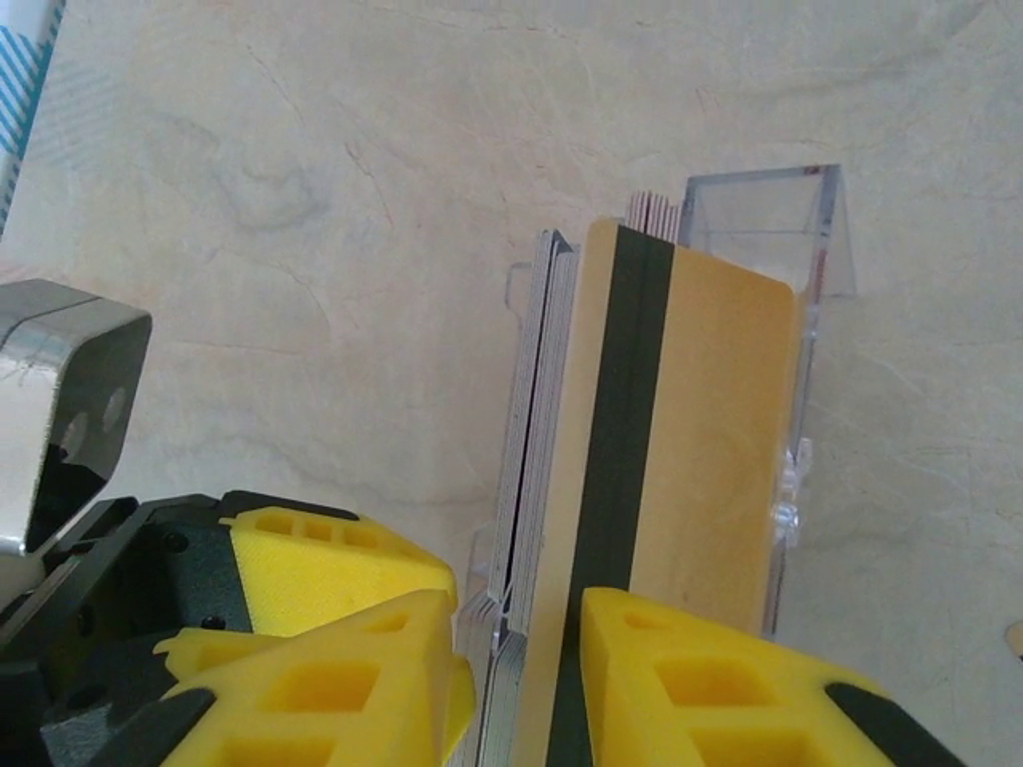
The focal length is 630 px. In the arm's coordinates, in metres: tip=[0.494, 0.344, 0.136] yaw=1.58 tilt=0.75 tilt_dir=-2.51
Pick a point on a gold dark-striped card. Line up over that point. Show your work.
Gold dark-striped card: pixel (702, 430)
Where the gripper would land: (529, 615)
Error right in the image ≈ 0.024 m
Error up in the image ≈ 0.029 m
Image right, in the arm's axes = (cos(yaw), sin(yaw)) = (cos(1.58), sin(1.58)) = (-0.009, 1.000)
Image up, in the arm's axes = (-sin(yaw), cos(yaw)) = (-1.000, -0.009)
Move = error right * image right + error up * image up = 0.024 * (-0.009, 1.000) + 0.029 * (-1.000, -0.009) = (-0.029, 0.024) m
New position = tip + move = (0.494, 0.344) + (-0.029, 0.024) = (0.465, 0.368) m
Distance to move = sqrt((-0.029)^2 + 0.024^2) = 0.038 m
Already lined up (within 0.02 m)? 0.038 >= 0.02, so no
